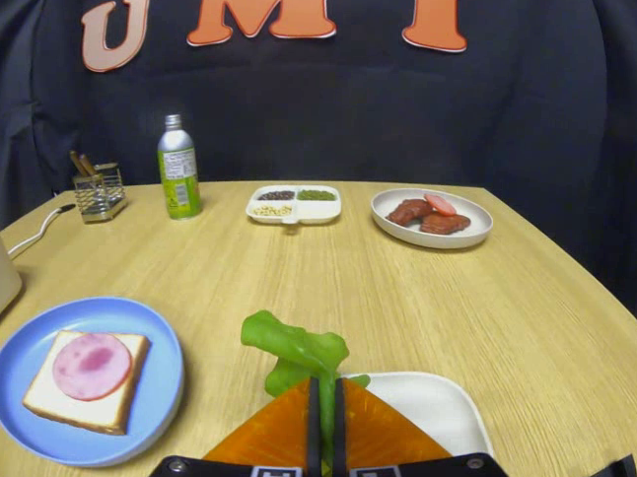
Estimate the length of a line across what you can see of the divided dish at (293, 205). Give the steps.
Physical span ≈ 16.9 cm
Opposite edges: (247, 204), (341, 204)
Span in the image = 341 − 247 = 94 px
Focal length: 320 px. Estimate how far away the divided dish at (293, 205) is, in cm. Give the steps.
Distance from the camera = focal length × physical span / span in the image = 320 × 16.9 / 94 = 57.5 cm
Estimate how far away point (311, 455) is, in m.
0.081
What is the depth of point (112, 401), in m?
0.173
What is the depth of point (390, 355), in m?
0.263
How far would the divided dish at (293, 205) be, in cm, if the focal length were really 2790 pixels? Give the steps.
Distance from the camera = focal length × physical span / span in the image = 2790 × 16.9 / 94 = 501.6 cm
